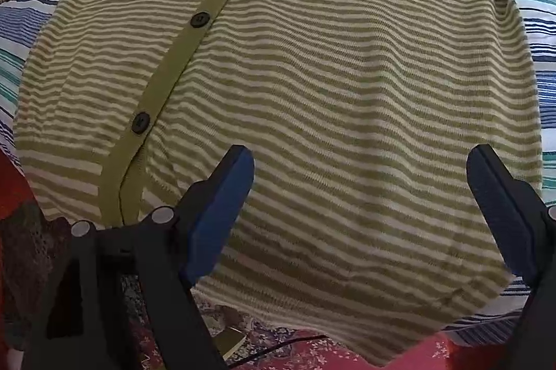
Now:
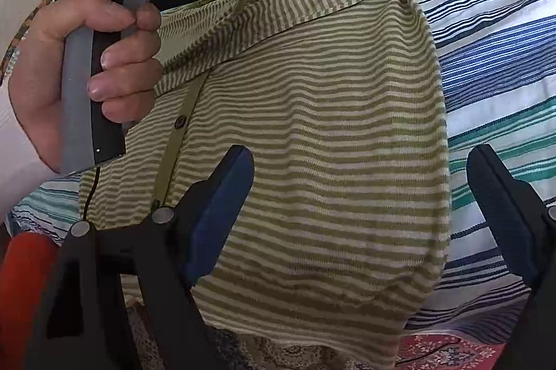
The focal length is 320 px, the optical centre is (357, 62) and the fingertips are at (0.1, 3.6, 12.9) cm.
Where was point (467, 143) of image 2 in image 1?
[548, 163]
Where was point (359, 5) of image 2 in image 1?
out of view
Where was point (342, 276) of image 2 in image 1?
[416, 274]
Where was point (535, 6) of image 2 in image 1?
out of view
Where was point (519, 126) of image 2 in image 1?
out of view
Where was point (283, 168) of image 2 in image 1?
[358, 130]
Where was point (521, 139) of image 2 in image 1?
out of view
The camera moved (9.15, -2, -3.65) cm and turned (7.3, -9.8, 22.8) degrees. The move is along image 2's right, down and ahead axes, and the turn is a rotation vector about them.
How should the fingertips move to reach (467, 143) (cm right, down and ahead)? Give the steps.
Match in image 1: (548, 163)
Lens distortion: too large to triangulate
Depth ≈ 16.4 cm
Right of the camera ≈ 6.0 cm
Down from the camera ≈ 4.4 cm
Offset = (right, down, depth) - fingertips = (6.0, 4.4, 16.4) - (0.1, 3.6, 12.9) = (5.9, 0.8, 3.5) cm
If I closed now, would that point be between the fingertips? no
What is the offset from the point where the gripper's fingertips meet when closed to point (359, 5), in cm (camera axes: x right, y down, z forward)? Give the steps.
Match in image 1: out of view, so can't triangulate
Depth ≈ 28.7 cm
Right of the camera = (x - centre x) × depth / focal length = (359 - 357) × 28.7 / 320 = 0.2 cm
Down from the camera = (y - centre y) × depth / focal length = (5 - 62) × 28.7 / 320 = -5.1 cm
Offset = (right, down, depth) - fingertips = (0.2, -5.1, 28.7) - (0.1, 3.6, 12.9) = (0.1, -8.7, 15.8) cm
If I closed now, would that point be between the fingertips? no
